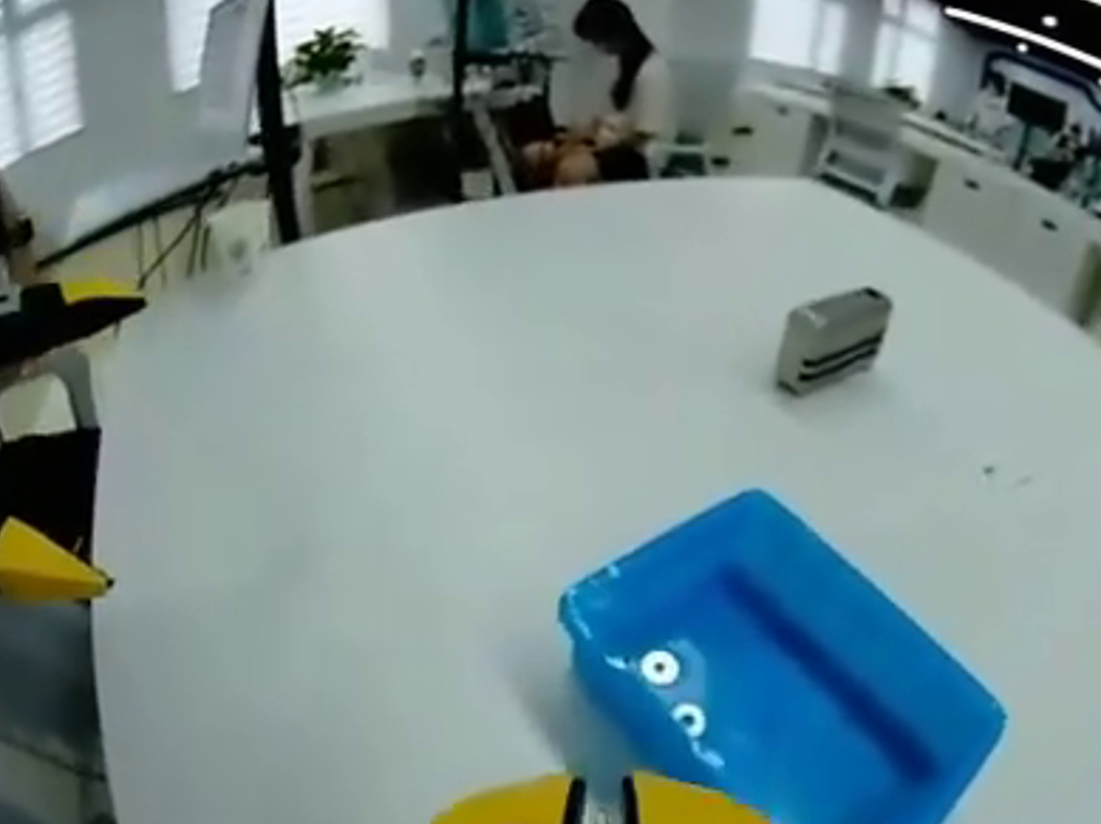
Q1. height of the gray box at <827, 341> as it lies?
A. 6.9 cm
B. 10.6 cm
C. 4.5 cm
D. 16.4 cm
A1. A

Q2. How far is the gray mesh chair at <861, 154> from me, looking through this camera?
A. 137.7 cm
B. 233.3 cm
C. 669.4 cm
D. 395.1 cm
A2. B

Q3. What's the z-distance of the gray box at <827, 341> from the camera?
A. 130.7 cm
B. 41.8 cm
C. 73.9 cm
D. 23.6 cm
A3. B

